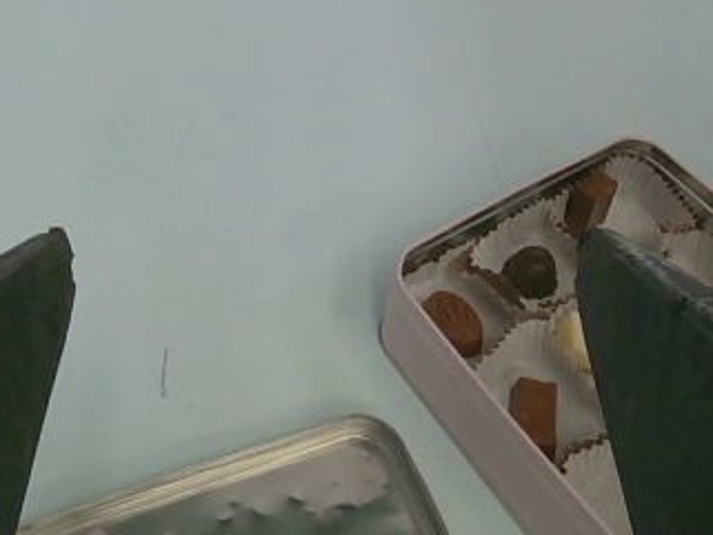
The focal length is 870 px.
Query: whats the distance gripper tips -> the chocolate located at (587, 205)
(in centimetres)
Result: Close to 34.8 cm.
